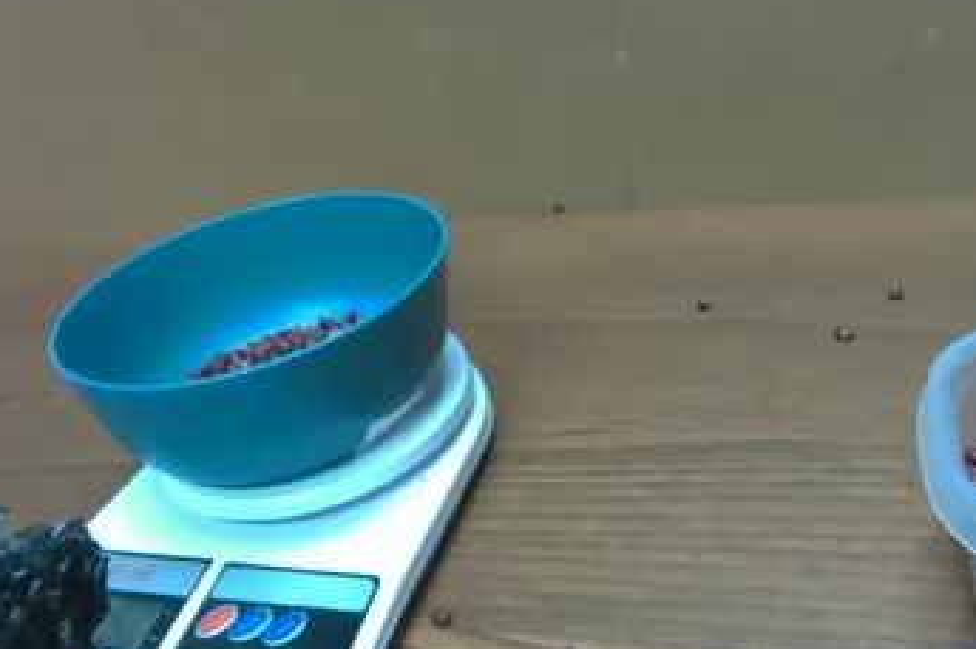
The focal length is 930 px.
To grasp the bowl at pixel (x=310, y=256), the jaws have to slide left.
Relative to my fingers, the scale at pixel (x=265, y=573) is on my left.
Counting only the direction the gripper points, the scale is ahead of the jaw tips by 7.4 in.
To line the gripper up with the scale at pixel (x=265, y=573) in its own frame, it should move 4.4 in left and 7.3 in down.
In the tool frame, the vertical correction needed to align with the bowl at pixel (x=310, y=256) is 5.2 in down.
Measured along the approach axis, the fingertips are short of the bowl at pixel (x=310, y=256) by 13.8 in.
